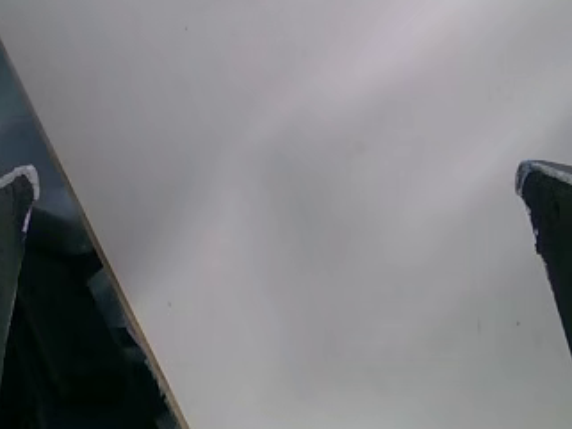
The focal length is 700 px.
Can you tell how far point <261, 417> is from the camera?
Close to 171 mm.

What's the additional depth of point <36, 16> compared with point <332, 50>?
Roughly 54 mm farther from the camera.

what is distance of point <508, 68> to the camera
Roughly 165 mm.

